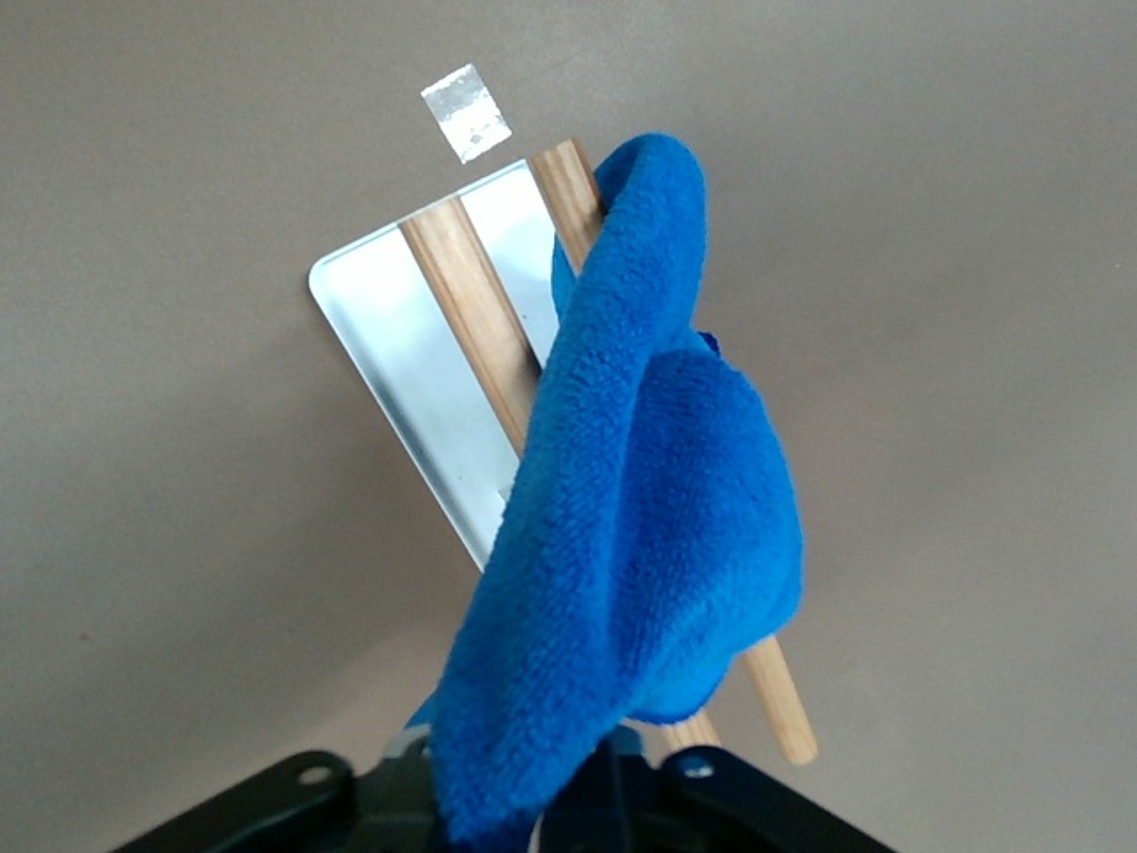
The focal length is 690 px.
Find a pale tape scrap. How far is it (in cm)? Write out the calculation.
Position in the image: (466, 111)
Opposite edges: (442, 128), (492, 98)
Apparent size = √((492 - 442)² + (128 - 98)²) = 58 px
Real size ≈ 2.3 cm
Distance from the camera = focal length × real size / apparent size = 690 × 2.3 / 58 = 27.4 cm
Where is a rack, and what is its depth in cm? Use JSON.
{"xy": [402, 347], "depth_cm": 27.7}
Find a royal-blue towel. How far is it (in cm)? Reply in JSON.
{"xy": [640, 514], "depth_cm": 13.0}
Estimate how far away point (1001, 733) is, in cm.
45.6
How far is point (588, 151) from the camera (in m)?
0.287
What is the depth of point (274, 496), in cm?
27.5
